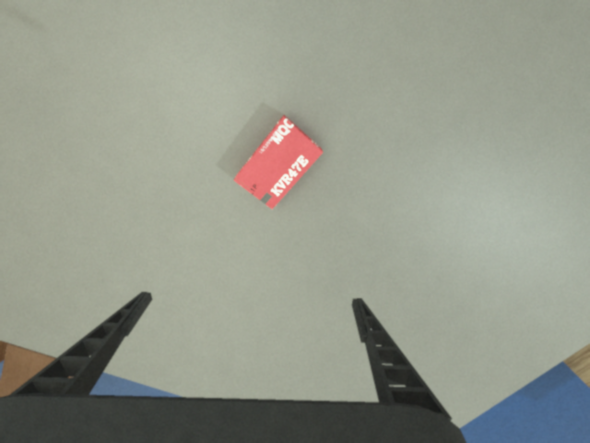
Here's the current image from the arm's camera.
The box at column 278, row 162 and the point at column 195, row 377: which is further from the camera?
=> The point at column 195, row 377
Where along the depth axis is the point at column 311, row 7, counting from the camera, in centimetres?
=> ~30.3 cm
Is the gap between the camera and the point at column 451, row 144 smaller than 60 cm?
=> Yes
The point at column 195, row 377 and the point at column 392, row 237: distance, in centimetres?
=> ~50.7 cm
